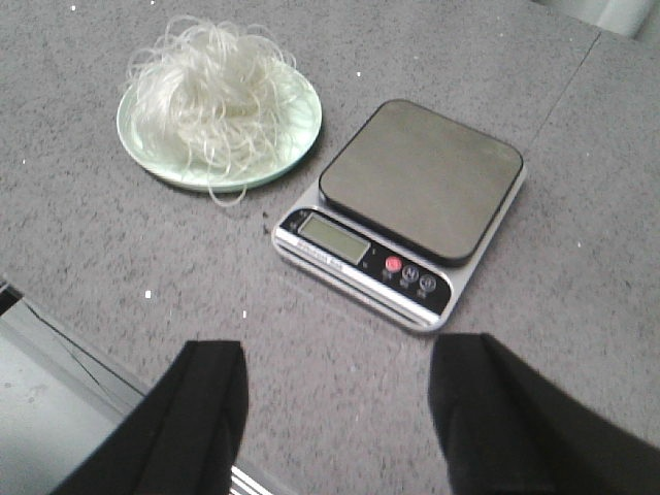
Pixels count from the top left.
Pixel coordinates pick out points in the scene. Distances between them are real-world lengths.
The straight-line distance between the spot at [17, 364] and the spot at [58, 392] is 13 cm.
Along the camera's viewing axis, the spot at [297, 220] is 40 cm out.
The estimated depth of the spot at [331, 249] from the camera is 39 cm.
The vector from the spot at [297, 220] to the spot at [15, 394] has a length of 108 cm.
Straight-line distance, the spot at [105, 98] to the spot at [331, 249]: 28 cm.
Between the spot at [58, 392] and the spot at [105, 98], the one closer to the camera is the spot at [105, 98].
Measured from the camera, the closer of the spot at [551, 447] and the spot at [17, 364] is the spot at [551, 447].
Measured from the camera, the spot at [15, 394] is 116 cm away.
